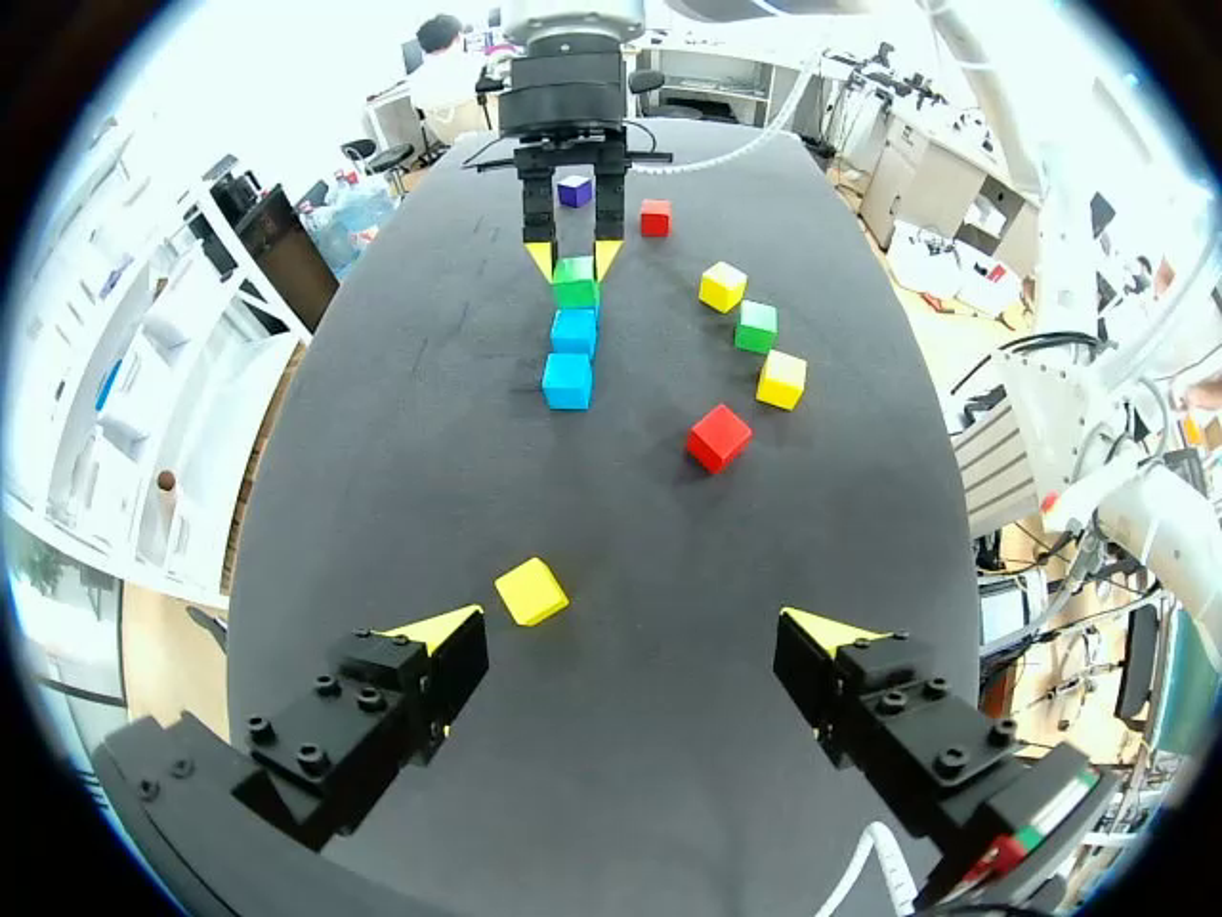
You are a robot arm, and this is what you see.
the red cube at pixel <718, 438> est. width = 4 centimetres
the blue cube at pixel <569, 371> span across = 4 centimetres
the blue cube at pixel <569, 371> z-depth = 28 centimetres
